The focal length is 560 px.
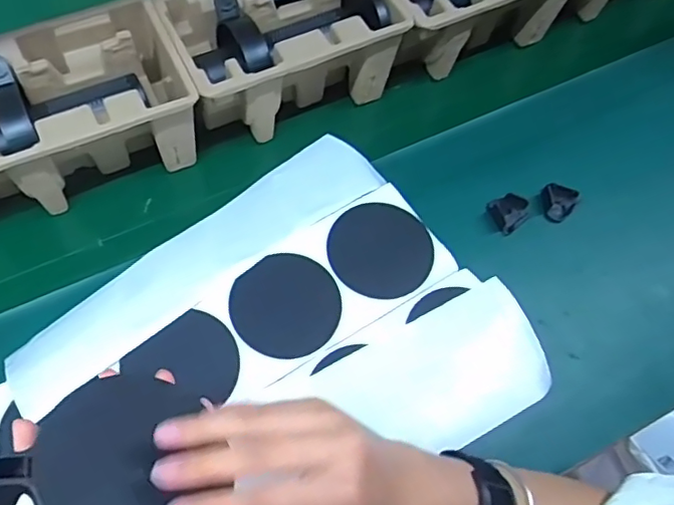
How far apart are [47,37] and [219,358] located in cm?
35.2

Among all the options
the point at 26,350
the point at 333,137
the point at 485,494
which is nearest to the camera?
the point at 485,494

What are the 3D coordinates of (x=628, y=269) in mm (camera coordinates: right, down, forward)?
(290, 18, 588)

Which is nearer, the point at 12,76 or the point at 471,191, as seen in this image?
the point at 12,76

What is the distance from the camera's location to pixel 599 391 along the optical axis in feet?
1.714

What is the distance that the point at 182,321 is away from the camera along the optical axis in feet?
1.517

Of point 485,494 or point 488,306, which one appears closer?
point 485,494

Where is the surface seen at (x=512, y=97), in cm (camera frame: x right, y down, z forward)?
(23.2, -20.5, 78.4)

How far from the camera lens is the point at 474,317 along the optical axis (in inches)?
19.32

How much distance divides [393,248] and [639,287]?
0.867ft

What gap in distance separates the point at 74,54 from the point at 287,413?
0.443 meters

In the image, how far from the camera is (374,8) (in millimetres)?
587

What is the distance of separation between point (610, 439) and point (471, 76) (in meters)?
0.445

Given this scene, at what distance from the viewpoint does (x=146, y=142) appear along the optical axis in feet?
1.839

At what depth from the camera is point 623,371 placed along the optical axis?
0.531 meters

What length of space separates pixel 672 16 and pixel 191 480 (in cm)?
86.5

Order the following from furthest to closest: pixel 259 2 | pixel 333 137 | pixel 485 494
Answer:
1. pixel 333 137
2. pixel 259 2
3. pixel 485 494

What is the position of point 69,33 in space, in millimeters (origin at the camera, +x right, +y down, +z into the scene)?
(-257, -210, 532)

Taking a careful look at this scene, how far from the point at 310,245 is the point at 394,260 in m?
0.075

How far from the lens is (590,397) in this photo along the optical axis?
0.523 meters

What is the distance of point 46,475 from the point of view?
24.3 centimetres

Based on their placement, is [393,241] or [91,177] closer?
[393,241]

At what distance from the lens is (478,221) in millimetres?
602
